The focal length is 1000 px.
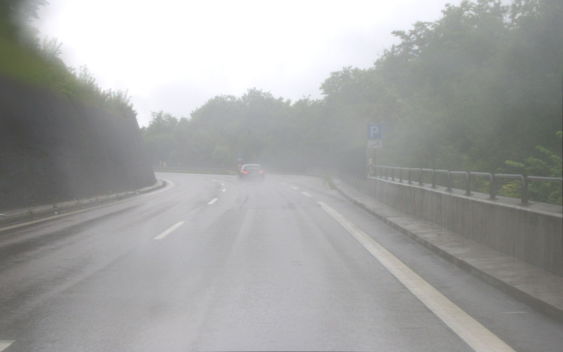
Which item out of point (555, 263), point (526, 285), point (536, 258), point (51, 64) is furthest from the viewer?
point (51, 64)

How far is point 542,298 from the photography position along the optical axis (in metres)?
10.1

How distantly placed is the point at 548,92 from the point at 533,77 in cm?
183

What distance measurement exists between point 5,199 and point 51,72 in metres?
19.2

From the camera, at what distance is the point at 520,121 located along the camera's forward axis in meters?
34.6

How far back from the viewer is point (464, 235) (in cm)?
1782

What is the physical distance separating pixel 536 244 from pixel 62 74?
1388 inches

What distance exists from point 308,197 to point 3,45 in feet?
72.6

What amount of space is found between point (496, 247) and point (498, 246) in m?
0.13

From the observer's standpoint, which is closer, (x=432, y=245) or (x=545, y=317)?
(x=545, y=317)

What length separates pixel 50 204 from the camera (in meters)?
33.8

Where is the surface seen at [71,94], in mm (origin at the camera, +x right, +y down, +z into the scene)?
(-9322, -3450, 44982)

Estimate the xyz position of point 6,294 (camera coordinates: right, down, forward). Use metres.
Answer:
(-3.21, 1.42, 11.79)

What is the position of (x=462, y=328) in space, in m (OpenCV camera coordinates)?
(1.66, 1.41, 9.12)

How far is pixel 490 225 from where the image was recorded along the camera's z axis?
15826mm

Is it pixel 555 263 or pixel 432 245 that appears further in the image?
pixel 432 245

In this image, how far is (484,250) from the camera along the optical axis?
49.5 ft

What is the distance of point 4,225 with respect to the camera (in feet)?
80.6

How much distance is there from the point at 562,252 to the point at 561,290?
117 cm

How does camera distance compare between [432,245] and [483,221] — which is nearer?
[483,221]

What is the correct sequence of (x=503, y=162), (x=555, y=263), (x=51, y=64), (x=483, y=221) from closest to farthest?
(x=555, y=263) < (x=483, y=221) < (x=503, y=162) < (x=51, y=64)

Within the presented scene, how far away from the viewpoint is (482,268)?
1325cm

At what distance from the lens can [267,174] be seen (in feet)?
233
